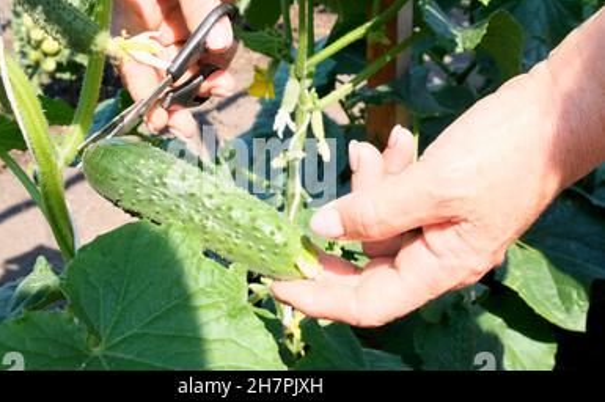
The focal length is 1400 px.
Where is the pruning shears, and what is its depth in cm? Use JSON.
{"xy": [172, 77], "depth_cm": 76.4}
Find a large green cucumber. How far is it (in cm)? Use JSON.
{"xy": [200, 206], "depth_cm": 69.6}
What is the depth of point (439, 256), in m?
0.682
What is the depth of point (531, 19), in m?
1.059
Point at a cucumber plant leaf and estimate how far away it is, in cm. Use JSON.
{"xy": [140, 310], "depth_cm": 64.4}
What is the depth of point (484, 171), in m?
0.663
